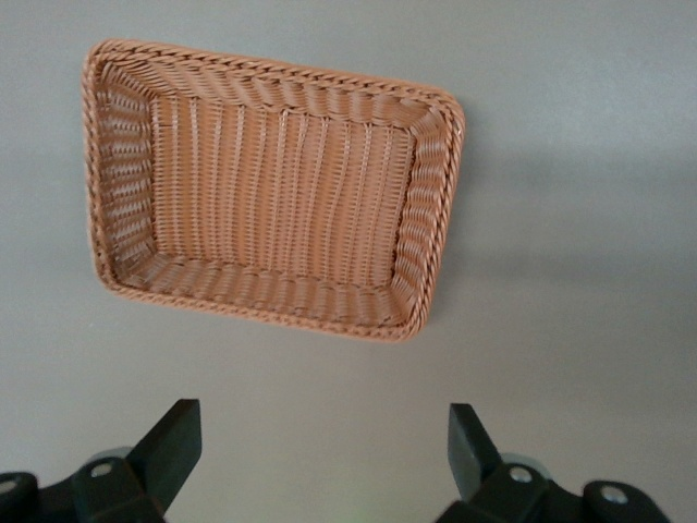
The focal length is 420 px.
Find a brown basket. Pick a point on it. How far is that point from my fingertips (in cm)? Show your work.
Where the fingertips would meet: pixel (325, 425), depth ≈ 16.4 cm
Brown basket: pixel (108, 163), depth ≈ 40.7 cm
Forward = object depth - fingertip depth = 40.7 - 16.4 = 24.3 cm
Right of the fingertips ≈ -22.6 cm
Down from the fingertips ≈ -16.2 cm
Distance = √(forward² + right² + down²) = √(24.3² + (-22.6)² + (-16.2)²) = 36.9 cm
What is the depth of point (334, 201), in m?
0.45
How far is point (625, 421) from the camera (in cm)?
51.7
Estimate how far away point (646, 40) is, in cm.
39.4
